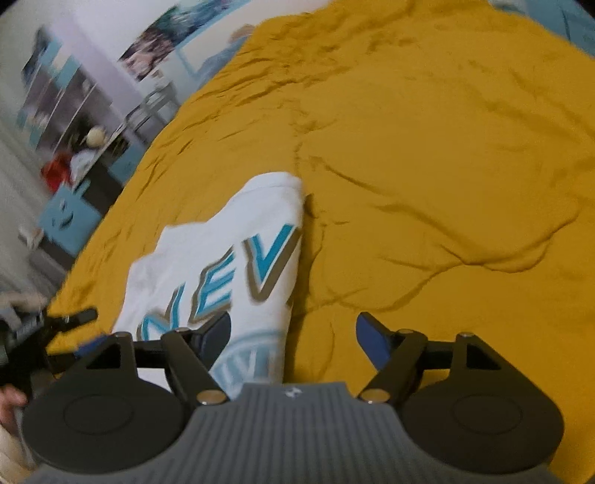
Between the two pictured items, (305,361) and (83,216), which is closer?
(305,361)

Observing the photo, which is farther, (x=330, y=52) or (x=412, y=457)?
(x=330, y=52)

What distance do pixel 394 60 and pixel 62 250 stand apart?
219.1 centimetres

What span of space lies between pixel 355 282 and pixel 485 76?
1.124 feet

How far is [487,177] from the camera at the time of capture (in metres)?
0.182

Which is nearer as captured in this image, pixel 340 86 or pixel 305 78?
pixel 340 86

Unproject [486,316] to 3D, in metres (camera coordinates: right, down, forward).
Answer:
(0.114, 0.038, 0.134)

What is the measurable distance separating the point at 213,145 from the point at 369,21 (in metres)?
0.717

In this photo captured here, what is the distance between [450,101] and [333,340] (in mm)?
301

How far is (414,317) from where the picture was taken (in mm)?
161

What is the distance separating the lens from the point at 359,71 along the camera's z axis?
1.519 ft

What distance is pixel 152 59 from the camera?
1400 millimetres

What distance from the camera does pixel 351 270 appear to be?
0.684 feet

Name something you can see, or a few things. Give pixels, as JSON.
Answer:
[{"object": "T-shirt", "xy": [223, 238]}]

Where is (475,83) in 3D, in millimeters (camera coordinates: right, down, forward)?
(236, -222, 256)

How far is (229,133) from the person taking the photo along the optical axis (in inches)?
24.66

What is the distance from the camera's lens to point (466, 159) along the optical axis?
0.204m

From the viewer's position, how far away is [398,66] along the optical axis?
1.306 ft
